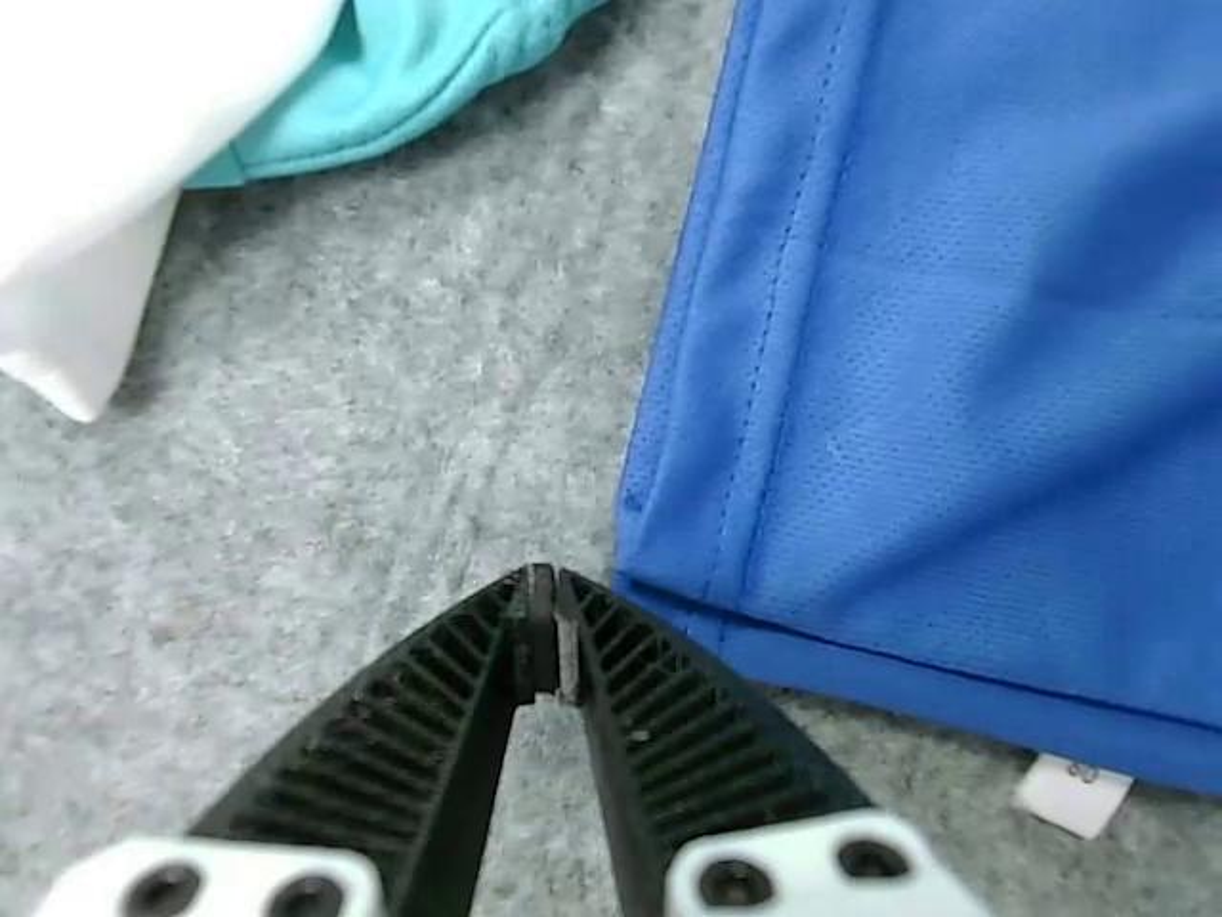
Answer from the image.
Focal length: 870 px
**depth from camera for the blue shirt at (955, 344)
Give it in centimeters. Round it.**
about 13 cm

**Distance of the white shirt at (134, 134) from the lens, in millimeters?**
about 122 mm

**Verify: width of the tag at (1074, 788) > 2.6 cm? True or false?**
false

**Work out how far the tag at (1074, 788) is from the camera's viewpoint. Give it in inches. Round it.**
about 5 in

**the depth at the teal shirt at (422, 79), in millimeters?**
about 130 mm

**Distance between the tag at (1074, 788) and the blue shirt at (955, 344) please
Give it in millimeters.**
about 70 mm

